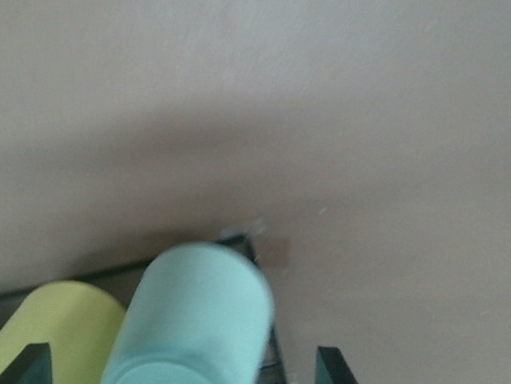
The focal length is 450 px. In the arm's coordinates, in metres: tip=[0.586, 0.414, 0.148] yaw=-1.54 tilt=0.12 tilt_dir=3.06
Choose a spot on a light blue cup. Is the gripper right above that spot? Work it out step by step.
Light blue cup: at (180, 377)
Going straight down, the gripper lands at: (190, 335)
Offset right in the image ≈ -0.003 m
Offset up in the image ≈ -0.012 m
Image right, in the arm's axes = (cos(yaw), sin(yaw)) = (cos(-1.54), sin(-1.54)) = (0.031, -1.000)
Image up, in the arm's axes = (-sin(yaw), cos(yaw)) = (1.000, 0.031)
Move = offset right × image right + offset up × image up = -0.003 × (0.031, -1.000) + (-0.012) × (1.000, 0.031) = (-0.012, 0.003) m
Target = tip + move = (0.586, 0.414) + (-0.012, 0.003) = (0.574, 0.417) m
Distance to move = √((-0.012)² + 0.003²) = 0.012 m
Lined up (within 0.02 m)? 0.012 < 0.02, so yes
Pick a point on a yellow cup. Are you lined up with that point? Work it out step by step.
Yellow cup: at (73, 316)
Going straight down, the gripper lands at: (190, 335)
Offset right in the image ≈ -0.059 m
Offset up in the image ≈ -0.012 m, ignoring height (the point only appears above the landing spot because of the viewpoint)
Image right, in the arm's axes = (cos(yaw), sin(yaw)) = (cos(-1.54), sin(-1.54)) = (0.031, -1.000)
Image up, in the arm's axes = (-sin(yaw), cos(yaw)) = (1.000, 0.031)
Move = offset right × image right + offset up × image up = -0.059 × (0.031, -1.000) + (-0.012) × (1.000, 0.031) = (-0.014, 0.059) m
Target = tip + move = (0.586, 0.414) + (-0.014, 0.059) = (0.572, 0.473) m
Distance to move = √((-0.014)² + 0.059²) = 0.061 m
Lined up (within 0.02 m)? 0.061 ≥ 0.02, so no
